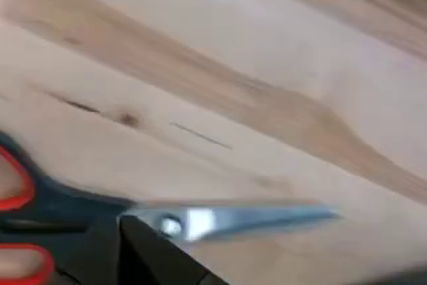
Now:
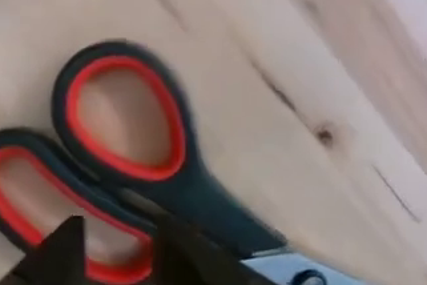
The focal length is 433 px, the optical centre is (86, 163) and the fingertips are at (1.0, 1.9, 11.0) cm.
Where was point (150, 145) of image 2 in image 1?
[10, 183]
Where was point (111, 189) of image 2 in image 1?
out of view
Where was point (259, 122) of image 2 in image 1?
[77, 131]
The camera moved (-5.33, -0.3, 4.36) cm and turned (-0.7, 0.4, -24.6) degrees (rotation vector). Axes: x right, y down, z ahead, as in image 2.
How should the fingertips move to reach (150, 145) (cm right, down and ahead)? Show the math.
Same point in image 1: (10, 183)
Lens distortion: small
Corrected for the turn = (10, 183) rotated by (0.7, -0.4, 24.6) degrees = (7, 144)
Disparity in x = 7 − 150 = -143 px
Pixels from centre = 7 − 86 = -79 px
Depth = (focal length × move right − pixels from centre × move ahead) / disparity = (433 × (-5.33) − (-79) × 4.36) / (-143) = (-2307.89 − (-344.44)) / (-143) = -1963.45 / (-143) = 13.7 cm
Right of the camera = (x − centre x) × depth / focal length = (150 − 86) × 13.7 / 433 = 2.0 cm
Down from the camera = (y − centre y) × depth / focal length = (145 − 163) × 13.7 / 433 = -0.6 cm
From the fingertips = (right, down, depth) − fingertips = (2.0, -0.6, 13.7) − (1.0, 1.9, 11.0) = (1.0, -2.5, 2.7) cm
If I closed now, would that point be between the fingertips? no
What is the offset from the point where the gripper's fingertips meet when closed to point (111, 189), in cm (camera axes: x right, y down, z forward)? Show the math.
Same point in image 1: out of view, so can't triangulate
Depth by eye ≈ 13.8 cm
Right of the camera = (x − centre x) × depth / focal length = (111 − 86) × 13.8 / 433 = 0.8 cm
Down from the camera = (y − centre y) × depth / focal length = (189 − 163) × 13.8 / 433 = 0.8 cm
From the fingertips = (right, down, depth) − fingertips = (0.8, 0.8, 13.8) − (1.0, 1.9, 11.0) = (-0.2, -1.1, 2.8) cm
If I closed now, would that point be between the fingertips? no
